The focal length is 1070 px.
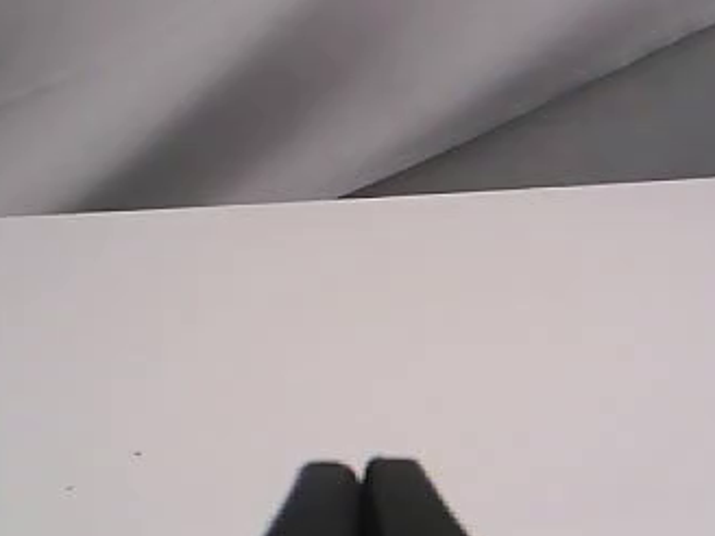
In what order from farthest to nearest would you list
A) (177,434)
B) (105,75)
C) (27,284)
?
(105,75) > (27,284) > (177,434)

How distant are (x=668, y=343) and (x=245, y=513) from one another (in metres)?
0.21

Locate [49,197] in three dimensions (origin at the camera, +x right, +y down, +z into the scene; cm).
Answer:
(-23.0, -5.3, 80.3)

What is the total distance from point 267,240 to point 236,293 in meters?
0.05

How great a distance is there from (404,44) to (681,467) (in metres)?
0.44

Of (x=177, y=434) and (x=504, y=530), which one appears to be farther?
(x=177, y=434)

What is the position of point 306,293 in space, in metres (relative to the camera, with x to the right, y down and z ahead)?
(-0.026, 0.013, 0.545)

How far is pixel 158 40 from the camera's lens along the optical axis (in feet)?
2.46

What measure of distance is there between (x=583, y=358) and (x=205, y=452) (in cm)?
17.5

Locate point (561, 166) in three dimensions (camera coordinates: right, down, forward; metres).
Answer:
(0.163, -0.081, 0.859)

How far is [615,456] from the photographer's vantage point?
43.4 centimetres

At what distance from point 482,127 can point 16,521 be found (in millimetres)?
519

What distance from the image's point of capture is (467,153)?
84.7cm

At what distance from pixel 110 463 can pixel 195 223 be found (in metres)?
0.19

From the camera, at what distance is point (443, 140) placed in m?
0.83

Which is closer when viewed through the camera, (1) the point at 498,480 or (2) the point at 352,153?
(1) the point at 498,480

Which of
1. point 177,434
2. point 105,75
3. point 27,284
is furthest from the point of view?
point 105,75

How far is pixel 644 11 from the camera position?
77.9 centimetres

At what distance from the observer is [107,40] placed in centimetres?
74.3

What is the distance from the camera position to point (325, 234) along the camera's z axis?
0.59 m

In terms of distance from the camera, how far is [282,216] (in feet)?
2.00

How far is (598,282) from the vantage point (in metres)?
0.54

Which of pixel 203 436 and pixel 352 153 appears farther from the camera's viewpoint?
pixel 352 153
